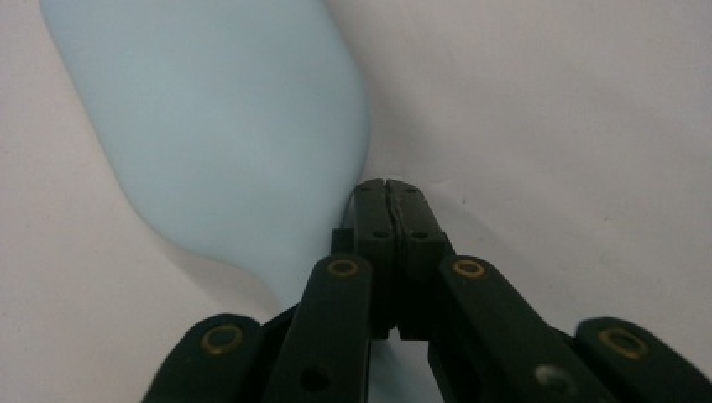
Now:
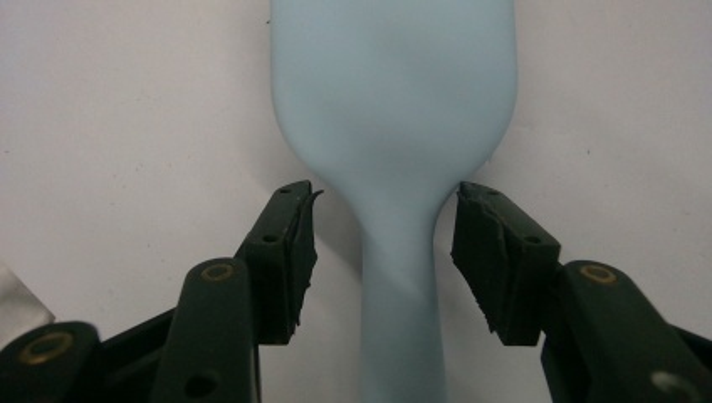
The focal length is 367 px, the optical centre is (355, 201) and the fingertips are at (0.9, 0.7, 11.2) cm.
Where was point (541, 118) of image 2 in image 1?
[415, 165]
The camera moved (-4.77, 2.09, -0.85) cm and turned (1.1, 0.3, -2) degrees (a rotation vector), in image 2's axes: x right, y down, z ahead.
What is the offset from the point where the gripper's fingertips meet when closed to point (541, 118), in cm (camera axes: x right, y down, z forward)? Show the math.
Same point in image 1: (415, 165)
Lens distortion: small
Without the rotation = (415, 165) rotated by (-1.1, -0.3, 2) degrees = (414, 174)
Disparity in x = 414 - 541 = -127 px
Pixels from centre = 414 - 355 = 59 px
Depth = (focal length × move right - pixels from centre × move ahead) / disparity = (367 × (-4.77) - 59 × (-0.85)) / (-127) = (-1750.59 - (-50.15)) / (-127) = -1700.44 / (-127) = 13.4 cm
Right of the camera = (x - centre x) × depth / focal length = (541 - 355) × 13.4 / 367 = 6.8 cm
Down from the camera = (y - centre y) × depth / focal length = (118 - 201) × 13.4 / 367 = -3.0 cm
Offset = (right, down, depth) - fingertips = (6.8, -3.0, 13.4) - (0.9, 0.7, 11.2) = (5.9, -3.7, 2.2) cm
Would closing now pinch that exact spot? no
